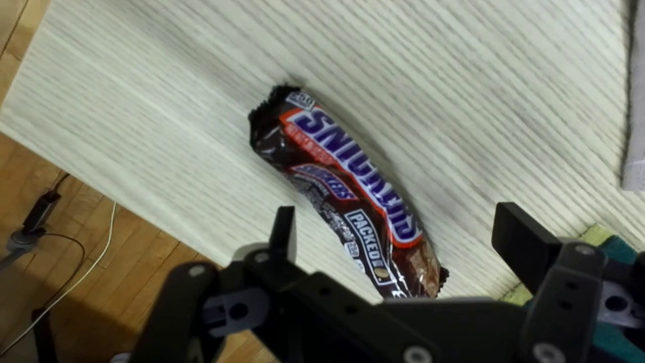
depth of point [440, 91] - 16 cm
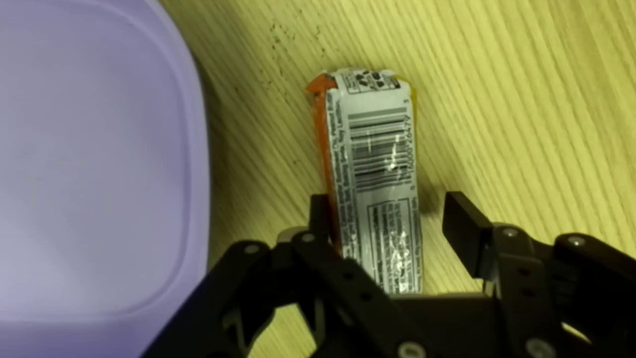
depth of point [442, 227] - 17 cm
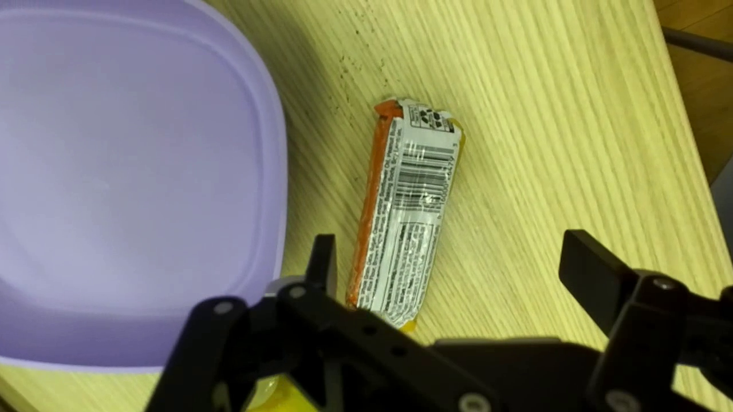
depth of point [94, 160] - 21 cm
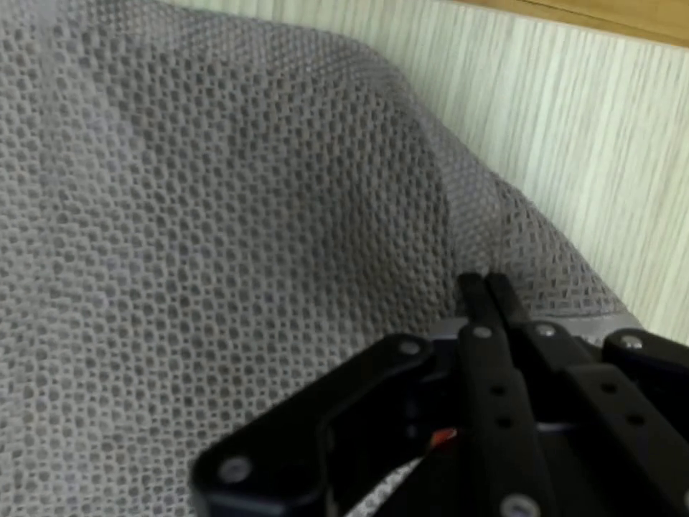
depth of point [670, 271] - 21 cm
